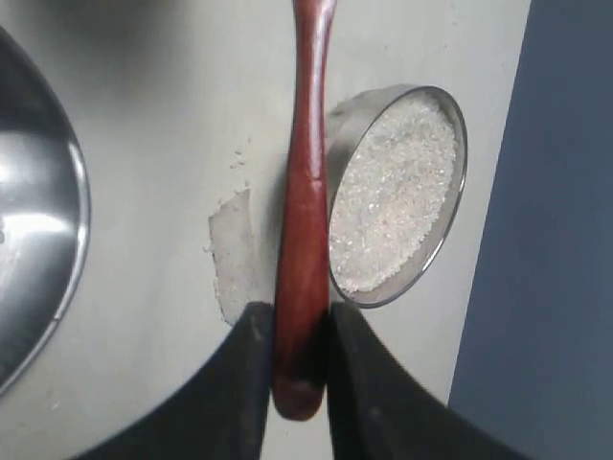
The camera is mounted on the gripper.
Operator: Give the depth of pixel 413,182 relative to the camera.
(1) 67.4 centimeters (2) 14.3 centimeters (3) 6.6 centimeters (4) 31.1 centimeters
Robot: (4)
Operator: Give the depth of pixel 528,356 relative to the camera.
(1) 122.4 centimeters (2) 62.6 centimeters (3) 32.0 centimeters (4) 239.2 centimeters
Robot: (2)
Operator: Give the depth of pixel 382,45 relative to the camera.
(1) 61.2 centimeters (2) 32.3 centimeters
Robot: (2)
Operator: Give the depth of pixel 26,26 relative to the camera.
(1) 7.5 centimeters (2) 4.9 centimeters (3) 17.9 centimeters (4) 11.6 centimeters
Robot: (3)
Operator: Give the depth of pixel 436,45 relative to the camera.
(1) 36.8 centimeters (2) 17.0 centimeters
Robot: (1)
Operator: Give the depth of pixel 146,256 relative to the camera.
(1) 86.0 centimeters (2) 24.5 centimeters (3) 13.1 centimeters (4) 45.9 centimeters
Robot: (2)
